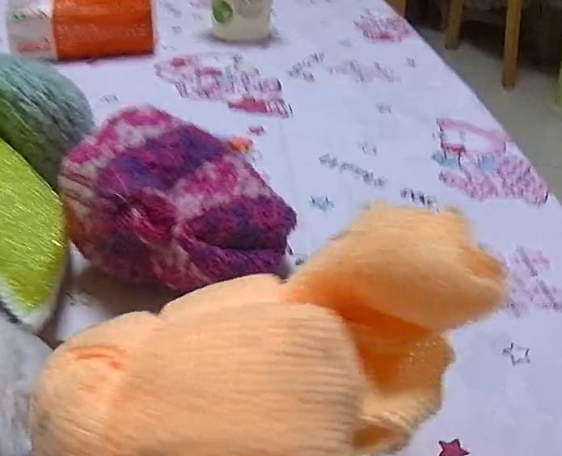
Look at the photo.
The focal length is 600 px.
Question: Camera-to-pink patterned tablecloth at pixel x=551, y=345 range? Measure in inches.
Answer: 8.1 inches.

Question: Please give distance of the pink patterned tablecloth at pixel x=551, y=345 from pixel x=541, y=162. Measure in inches.
Answer: 40.0 inches.

Question: What's the camera depth reading for pixel x=547, y=40? Measure in inches.
Answer: 62.5 inches.

Question: Camera-to-pixel x=541, y=162 range? Measure in inches.
Answer: 43.9 inches.

Question: Taking depth into account, what's the distance between pixel x=101, y=434 and pixel x=513, y=202? Measure in inches.
Answer: 9.8 inches.

Question: Distance of pixel x=530, y=115 from the lens? Measure in inches.
Answer: 52.3 inches.

Question: What is the distance between the camera and pixel x=397, y=428? Measure in inches.
Answer: 4.7 inches.

